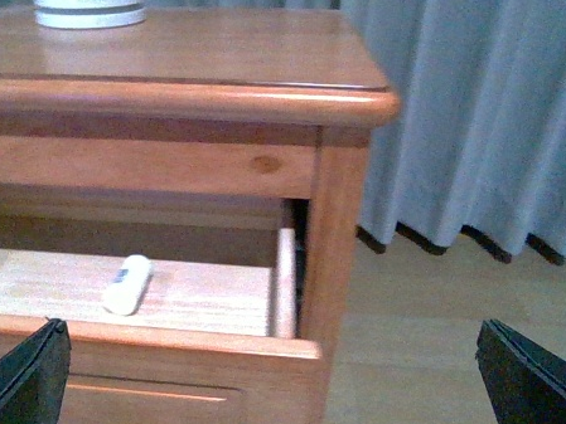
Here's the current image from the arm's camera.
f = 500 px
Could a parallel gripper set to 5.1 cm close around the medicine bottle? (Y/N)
Y
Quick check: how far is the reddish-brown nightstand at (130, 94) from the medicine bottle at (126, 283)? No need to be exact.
18 cm
